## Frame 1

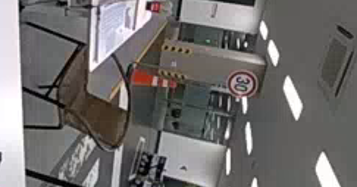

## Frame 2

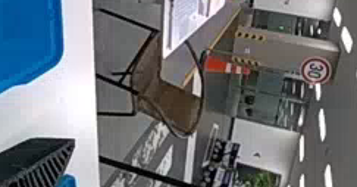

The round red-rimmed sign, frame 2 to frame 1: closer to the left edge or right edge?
left edge
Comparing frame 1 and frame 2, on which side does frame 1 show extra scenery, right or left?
right
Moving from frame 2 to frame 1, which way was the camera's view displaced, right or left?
right
